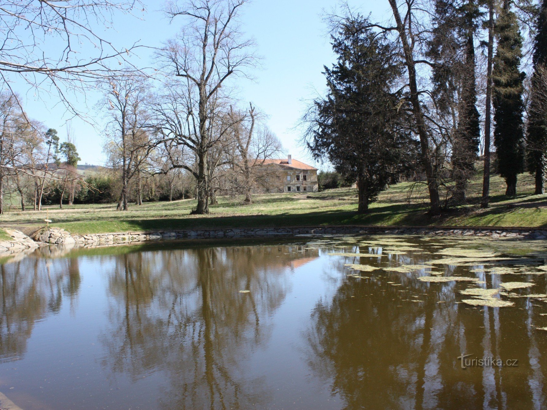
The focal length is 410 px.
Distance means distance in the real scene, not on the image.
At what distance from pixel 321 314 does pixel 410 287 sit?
7.94ft

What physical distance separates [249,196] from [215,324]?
3345 centimetres

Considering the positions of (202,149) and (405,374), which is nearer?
(405,374)

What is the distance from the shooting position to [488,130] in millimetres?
18723

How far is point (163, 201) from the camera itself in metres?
59.0

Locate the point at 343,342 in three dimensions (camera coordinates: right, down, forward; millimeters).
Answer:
(925, 1832, 5499)

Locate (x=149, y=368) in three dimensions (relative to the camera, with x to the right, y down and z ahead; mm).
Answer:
(-1468, 1935, 4866)

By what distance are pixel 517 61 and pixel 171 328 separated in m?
23.1

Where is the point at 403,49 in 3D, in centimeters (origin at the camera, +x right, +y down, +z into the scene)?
(593, -713, 1896)

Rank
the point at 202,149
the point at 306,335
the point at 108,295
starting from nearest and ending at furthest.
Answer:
the point at 306,335 → the point at 108,295 → the point at 202,149

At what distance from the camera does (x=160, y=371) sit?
4.76 metres

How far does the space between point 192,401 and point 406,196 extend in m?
29.2

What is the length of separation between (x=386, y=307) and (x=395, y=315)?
0.46 metres

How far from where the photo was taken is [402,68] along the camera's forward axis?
1917cm

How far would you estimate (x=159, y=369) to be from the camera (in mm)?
4793

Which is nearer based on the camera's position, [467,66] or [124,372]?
[124,372]

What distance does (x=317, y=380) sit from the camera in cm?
447

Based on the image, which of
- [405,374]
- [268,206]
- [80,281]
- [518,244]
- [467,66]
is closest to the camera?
[405,374]

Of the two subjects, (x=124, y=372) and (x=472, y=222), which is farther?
(x=472, y=222)

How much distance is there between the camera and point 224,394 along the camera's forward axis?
4184mm

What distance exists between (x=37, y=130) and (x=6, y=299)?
239 inches

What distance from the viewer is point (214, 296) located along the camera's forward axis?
8.30m

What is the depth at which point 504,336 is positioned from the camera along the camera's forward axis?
5404 millimetres
